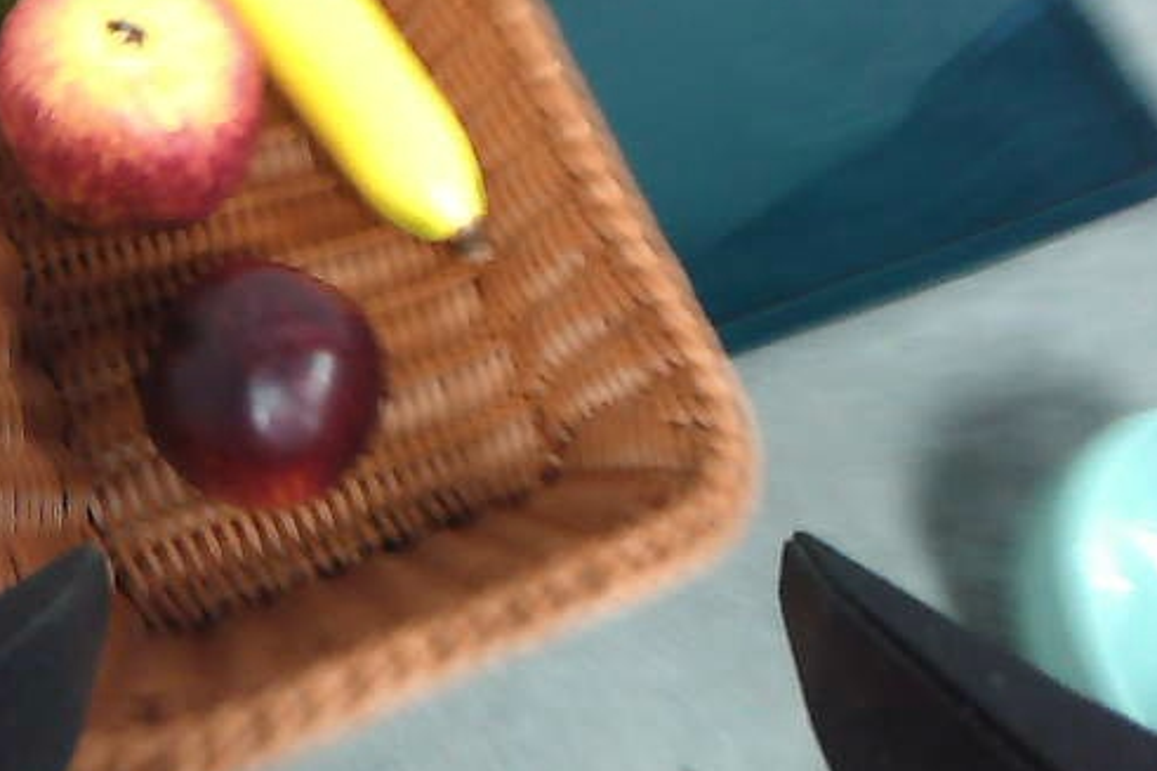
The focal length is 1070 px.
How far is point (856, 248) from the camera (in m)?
0.38
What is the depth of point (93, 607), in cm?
11.8
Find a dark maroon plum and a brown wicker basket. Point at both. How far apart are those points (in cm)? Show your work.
Dark maroon plum: at (260, 387), depth ≈ 24.7 cm
Brown wicker basket: at (559, 458), depth ≈ 32.0 cm
Gap in the image plane ≈ 8.1 cm
Depth gap = 32.0 − 24.7 = 7.3 cm
Distance = √(gap in the image plane² + depth gap²) = √(8.1² + 7.3²) = 10.9 cm
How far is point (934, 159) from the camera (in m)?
0.41
